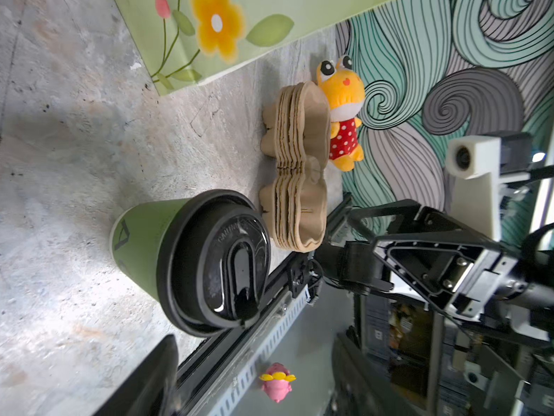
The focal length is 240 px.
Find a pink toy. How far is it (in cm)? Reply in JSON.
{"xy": [277, 378], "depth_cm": 35.9}
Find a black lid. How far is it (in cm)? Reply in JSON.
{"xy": [214, 252], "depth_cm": 13.1}
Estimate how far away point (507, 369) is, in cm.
58.8
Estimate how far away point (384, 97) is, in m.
0.62
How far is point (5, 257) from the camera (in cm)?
15.3
